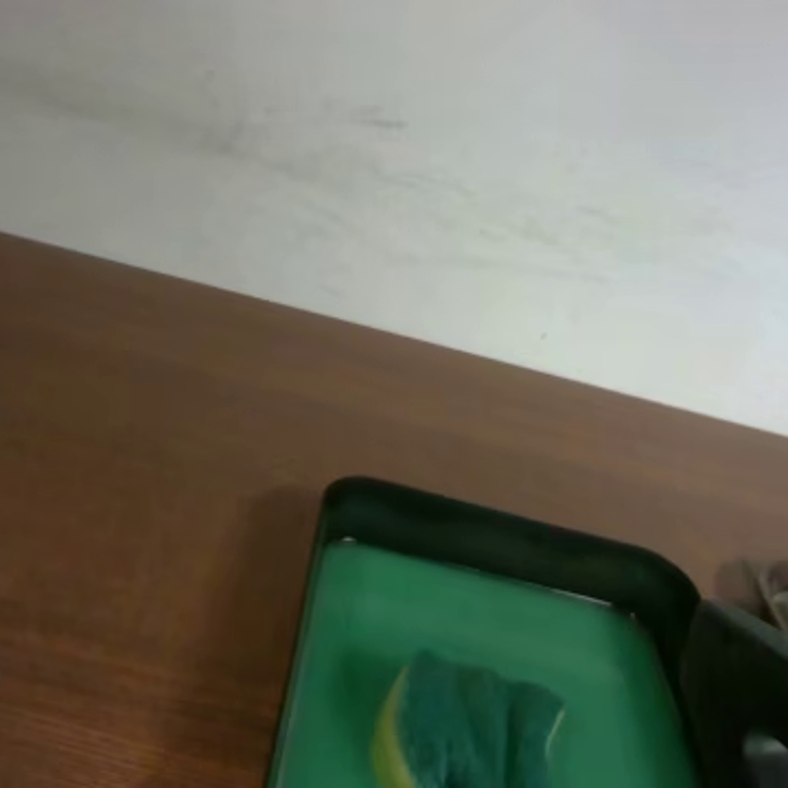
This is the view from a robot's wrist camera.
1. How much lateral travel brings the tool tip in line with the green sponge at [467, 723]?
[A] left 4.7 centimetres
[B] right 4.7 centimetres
B
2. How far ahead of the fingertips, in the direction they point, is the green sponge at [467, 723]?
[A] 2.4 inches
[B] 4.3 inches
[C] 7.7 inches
B
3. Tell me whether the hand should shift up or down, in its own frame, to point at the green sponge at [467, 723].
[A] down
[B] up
A
